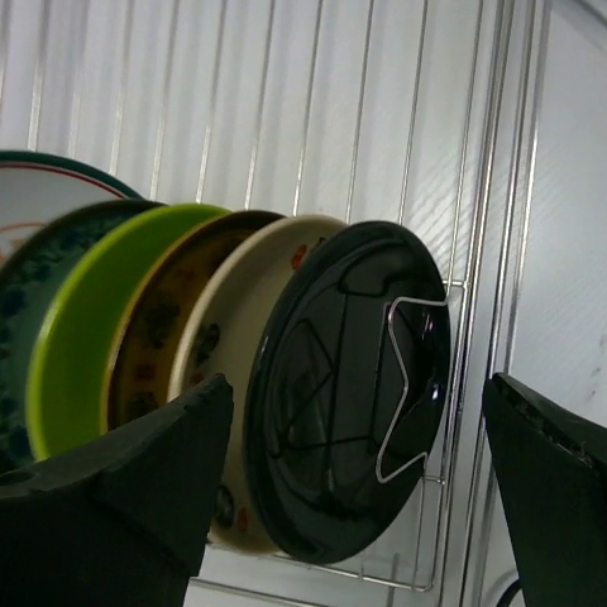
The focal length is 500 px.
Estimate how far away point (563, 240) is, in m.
0.279
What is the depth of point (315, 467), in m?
0.203
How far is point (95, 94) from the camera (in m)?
0.326
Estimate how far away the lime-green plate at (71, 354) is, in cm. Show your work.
Physical size ~ 10.0 cm
Edge pixels: (31, 445), (168, 206)
Size in the image = sqrt((168 - 31)**2 + (445 - 206)**2) = 275 px
Distance from the camera = focal length * physical size / size in the image = 500 * 10.0 / 275 = 18.2 cm
